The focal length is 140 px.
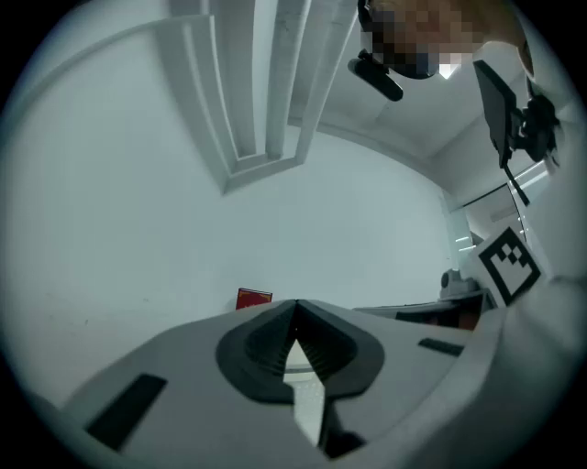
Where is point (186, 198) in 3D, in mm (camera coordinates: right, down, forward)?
(-469, -148, 510)

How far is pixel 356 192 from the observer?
3.497ft

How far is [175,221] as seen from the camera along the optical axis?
46.2 cm

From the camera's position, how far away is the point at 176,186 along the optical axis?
0.432 metres

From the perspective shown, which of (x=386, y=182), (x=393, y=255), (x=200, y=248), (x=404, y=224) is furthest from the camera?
(x=386, y=182)

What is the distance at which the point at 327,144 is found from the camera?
1.209 meters

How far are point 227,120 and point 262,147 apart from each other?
1.169 ft

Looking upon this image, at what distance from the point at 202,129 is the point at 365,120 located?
2397mm

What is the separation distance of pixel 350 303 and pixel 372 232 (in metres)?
0.549

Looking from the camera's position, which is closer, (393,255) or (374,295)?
(374,295)

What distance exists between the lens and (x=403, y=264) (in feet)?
3.093

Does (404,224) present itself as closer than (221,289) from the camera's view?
No

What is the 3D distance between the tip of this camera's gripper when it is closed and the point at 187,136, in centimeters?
68.6

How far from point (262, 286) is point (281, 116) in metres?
1.003

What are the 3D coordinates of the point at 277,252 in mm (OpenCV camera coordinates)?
(-96, 121, 809)

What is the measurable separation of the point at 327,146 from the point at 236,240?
1.188 m

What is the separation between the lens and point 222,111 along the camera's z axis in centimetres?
57.1

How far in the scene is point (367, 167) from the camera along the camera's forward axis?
1208mm

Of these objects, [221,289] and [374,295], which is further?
[374,295]

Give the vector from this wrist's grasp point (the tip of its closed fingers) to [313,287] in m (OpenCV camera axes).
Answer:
(0.108, 0.273, 0.670)

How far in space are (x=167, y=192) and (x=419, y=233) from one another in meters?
1.843

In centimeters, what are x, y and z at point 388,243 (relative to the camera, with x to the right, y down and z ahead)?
(75.2, 8.9, 97.3)

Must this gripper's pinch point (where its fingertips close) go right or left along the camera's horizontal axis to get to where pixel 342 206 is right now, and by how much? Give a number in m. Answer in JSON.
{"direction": "right", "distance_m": 0.358}

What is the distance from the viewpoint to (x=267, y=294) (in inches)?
24.47

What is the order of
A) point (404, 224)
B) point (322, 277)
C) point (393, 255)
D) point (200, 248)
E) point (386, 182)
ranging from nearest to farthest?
point (200, 248)
point (322, 277)
point (393, 255)
point (404, 224)
point (386, 182)

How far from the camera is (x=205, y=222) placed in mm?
716

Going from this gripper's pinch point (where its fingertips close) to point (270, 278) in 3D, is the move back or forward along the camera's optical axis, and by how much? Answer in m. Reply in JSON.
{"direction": "forward", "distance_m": 0.646}
